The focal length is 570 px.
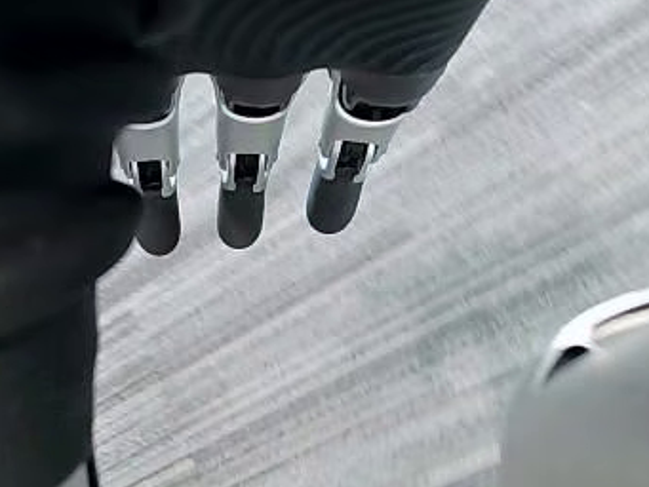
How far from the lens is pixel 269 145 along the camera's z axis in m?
0.158

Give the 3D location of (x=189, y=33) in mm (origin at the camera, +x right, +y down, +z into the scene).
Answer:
(-15, -24, 64)

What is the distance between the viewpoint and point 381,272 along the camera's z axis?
0.581 metres

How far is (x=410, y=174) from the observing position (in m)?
0.583

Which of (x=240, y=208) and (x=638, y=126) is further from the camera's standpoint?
(x=638, y=126)

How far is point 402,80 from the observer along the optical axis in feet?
0.355

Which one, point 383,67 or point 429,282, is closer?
point 383,67

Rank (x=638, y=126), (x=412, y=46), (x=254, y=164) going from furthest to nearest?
(x=638, y=126) → (x=254, y=164) → (x=412, y=46)

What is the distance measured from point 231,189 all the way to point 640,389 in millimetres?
144

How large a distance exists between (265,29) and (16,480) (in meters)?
0.061

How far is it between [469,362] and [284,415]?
0.613ft

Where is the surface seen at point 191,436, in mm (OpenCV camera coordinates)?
(-148, 217, 618)

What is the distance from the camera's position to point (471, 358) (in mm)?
550

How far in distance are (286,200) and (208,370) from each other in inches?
8.10

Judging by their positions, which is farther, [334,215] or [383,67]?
[334,215]

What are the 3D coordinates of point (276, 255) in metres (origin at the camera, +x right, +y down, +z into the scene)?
(-0.051, 0.014, 0.613)

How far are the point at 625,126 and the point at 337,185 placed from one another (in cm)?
44.9

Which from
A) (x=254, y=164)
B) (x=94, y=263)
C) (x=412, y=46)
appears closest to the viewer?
(x=94, y=263)

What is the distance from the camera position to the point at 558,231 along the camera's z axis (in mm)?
545

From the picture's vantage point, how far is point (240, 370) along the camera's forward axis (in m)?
0.610

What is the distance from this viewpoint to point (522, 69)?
22.38 inches

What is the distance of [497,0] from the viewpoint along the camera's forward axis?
1.900ft

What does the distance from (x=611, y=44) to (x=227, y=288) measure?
1.353ft
